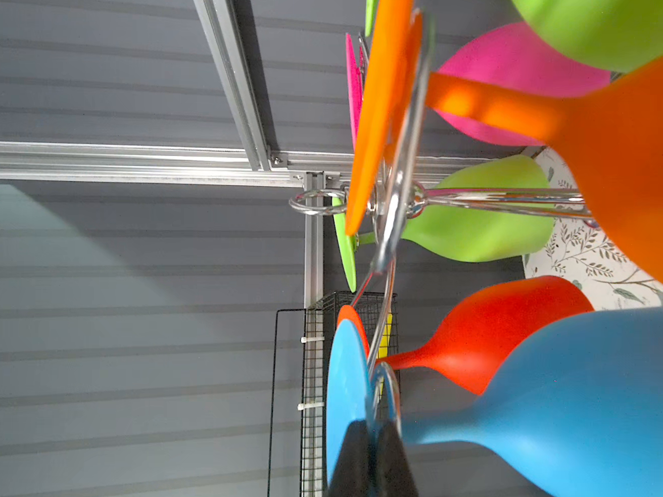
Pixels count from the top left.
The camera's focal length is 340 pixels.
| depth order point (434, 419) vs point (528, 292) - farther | point (528, 292) |
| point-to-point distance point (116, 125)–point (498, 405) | 632 mm |
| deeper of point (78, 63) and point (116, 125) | point (116, 125) |
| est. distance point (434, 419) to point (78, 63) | 546 mm |
